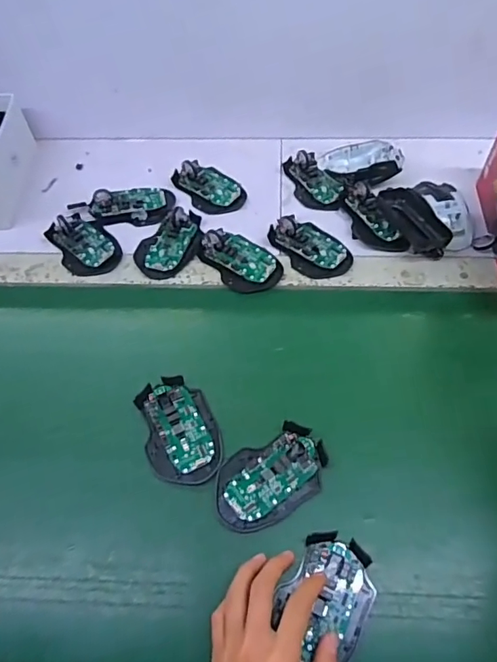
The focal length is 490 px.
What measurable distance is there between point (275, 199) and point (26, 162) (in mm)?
388

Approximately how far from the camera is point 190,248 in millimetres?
642

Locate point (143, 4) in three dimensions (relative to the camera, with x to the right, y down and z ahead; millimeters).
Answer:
(-145, -451, 676)

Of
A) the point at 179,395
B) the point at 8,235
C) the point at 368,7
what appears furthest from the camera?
the point at 368,7

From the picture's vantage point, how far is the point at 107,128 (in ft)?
2.481

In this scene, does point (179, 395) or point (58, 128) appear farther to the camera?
point (58, 128)

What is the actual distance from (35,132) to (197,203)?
0.983 ft

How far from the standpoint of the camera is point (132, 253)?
64.4cm

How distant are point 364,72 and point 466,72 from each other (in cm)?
15.7

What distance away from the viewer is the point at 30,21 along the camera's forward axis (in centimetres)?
65.6

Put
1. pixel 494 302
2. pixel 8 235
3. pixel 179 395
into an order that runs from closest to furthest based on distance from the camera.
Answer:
pixel 179 395, pixel 494 302, pixel 8 235

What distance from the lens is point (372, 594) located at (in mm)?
415

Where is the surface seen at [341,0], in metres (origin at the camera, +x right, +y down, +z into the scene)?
(0.141, -0.504, 0.745)

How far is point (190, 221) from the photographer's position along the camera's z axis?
0.660 metres

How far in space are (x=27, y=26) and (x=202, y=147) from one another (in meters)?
0.280

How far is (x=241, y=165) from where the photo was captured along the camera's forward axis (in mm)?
738

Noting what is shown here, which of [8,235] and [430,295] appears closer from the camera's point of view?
[430,295]

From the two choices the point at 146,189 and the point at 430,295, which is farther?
the point at 146,189

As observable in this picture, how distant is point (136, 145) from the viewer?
2.525 ft

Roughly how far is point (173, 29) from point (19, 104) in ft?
0.840

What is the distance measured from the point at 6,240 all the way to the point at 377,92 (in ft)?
2.047

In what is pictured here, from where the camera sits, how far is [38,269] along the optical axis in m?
0.635

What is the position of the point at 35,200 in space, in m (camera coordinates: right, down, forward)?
(-0.306, -0.188, 0.704)
